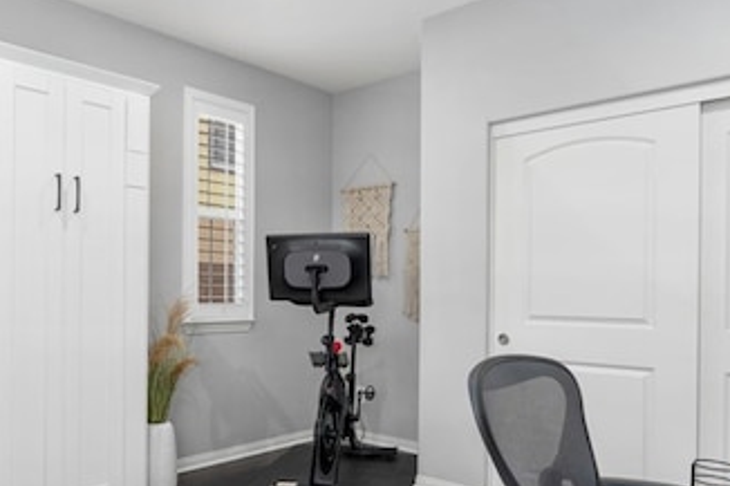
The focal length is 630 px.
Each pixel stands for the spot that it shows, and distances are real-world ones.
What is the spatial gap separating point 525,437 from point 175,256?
2919 mm

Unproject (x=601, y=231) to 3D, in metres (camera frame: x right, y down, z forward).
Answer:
(1.15, -0.04, 3.49)

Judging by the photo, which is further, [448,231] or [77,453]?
[448,231]

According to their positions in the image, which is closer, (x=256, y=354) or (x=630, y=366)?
(x=630, y=366)

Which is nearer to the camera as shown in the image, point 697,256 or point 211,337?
point 697,256

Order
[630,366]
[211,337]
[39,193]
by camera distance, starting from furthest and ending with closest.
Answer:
[211,337]
[630,366]
[39,193]

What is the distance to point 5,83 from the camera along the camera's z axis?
2722 mm

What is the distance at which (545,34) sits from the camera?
3657 millimetres

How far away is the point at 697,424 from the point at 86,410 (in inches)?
114

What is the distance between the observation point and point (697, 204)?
3.26 meters

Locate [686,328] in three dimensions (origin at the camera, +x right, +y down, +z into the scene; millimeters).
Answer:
(1435, 409, 3228)

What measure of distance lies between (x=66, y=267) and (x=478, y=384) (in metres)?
2.18

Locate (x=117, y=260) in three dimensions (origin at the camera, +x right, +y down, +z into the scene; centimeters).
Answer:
(-130, 9, 315)

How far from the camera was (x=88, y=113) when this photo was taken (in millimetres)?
3052

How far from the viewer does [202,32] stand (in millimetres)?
4078

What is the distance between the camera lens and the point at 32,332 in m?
2.74

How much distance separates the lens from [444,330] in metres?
3.86

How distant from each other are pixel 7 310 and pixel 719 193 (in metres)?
3.29

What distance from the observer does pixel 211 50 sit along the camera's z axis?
4388 millimetres

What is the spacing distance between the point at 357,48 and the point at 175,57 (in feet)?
4.06

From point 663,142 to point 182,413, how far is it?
10.1ft

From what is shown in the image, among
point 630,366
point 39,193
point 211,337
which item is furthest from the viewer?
point 211,337

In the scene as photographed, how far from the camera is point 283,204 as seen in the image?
16.2 feet
